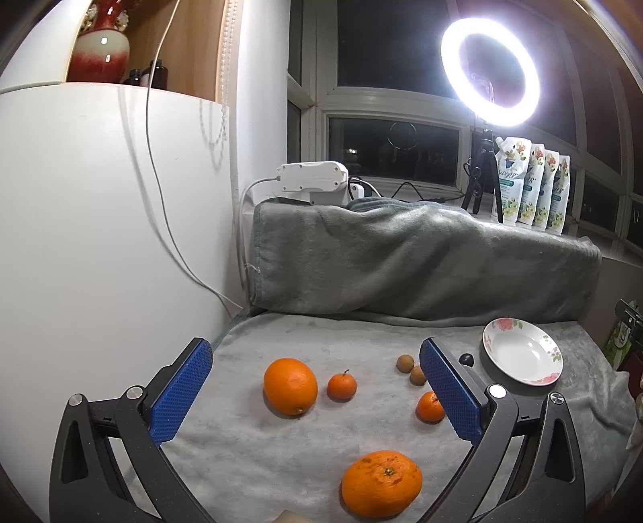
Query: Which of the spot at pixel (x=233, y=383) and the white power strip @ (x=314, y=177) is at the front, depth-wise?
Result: Of the spot at pixel (x=233, y=383) and the white power strip @ (x=314, y=177), the one in front from the camera's view is the spot at pixel (x=233, y=383).
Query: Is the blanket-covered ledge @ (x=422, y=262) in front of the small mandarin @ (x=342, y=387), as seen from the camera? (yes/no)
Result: No.
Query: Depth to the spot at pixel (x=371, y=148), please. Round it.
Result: The spot at pixel (x=371, y=148) lies at roughly 104cm from the camera.
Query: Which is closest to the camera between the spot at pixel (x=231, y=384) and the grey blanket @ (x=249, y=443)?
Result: Out of the spot at pixel (x=231, y=384) and the grey blanket @ (x=249, y=443), closest to the camera is the grey blanket @ (x=249, y=443).
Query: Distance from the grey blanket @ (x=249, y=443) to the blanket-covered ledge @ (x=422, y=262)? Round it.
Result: The vector from the blanket-covered ledge @ (x=422, y=262) to the grey blanket @ (x=249, y=443) has a length of 36cm.
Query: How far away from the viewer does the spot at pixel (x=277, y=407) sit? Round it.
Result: By my estimate, the spot at pixel (x=277, y=407) is 26cm from the camera.
